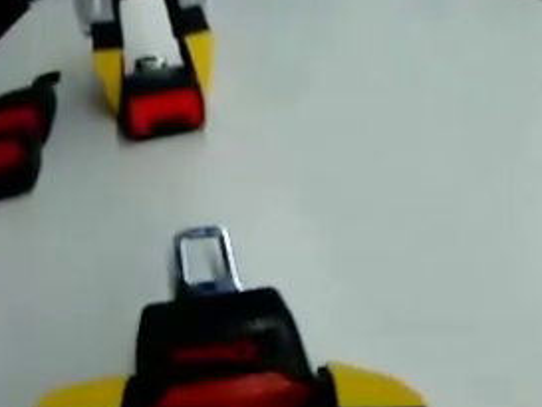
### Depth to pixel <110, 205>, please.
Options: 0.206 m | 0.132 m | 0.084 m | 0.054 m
0.206 m

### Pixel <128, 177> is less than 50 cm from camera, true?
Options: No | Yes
Yes

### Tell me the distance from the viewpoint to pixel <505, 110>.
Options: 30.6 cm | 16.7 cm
30.6 cm

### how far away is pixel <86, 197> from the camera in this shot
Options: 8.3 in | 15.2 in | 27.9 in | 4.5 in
8.3 in

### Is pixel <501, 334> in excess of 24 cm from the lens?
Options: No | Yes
No

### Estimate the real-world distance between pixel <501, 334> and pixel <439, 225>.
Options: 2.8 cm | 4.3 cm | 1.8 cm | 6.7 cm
6.7 cm

